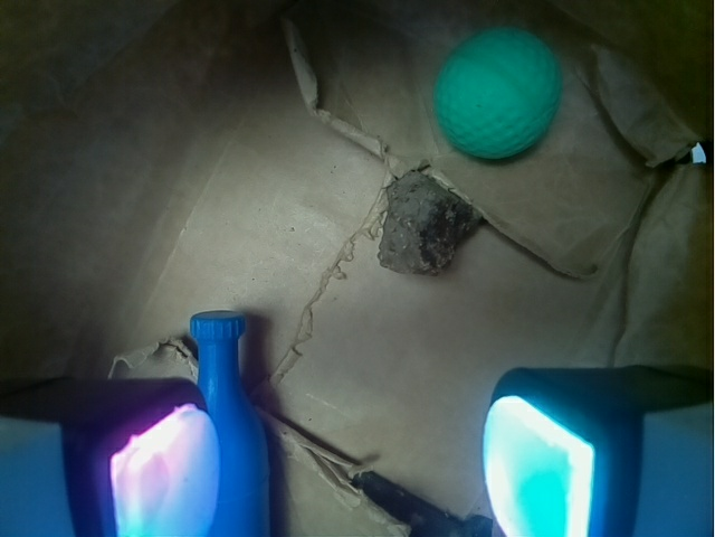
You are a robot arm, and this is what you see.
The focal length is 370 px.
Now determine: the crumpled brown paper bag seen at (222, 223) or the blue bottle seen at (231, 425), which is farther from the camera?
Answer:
crumpled brown paper bag
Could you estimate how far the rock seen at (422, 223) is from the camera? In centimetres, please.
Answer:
11
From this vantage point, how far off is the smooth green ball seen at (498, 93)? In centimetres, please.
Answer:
11
